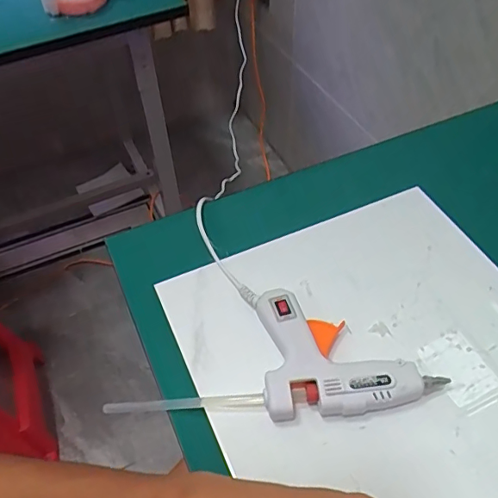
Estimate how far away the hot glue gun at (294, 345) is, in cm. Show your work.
Endpoints: (104, 412), (450, 379)
True size ≈ 27.8 cm
Apparent size = √((450 - 104)² + (412 - 379)²) = 348 px
Focal length ≈ 500 px
Distance = focal length · true size / apparent size = 500 · 27.8 / 348 = 39.9 cm
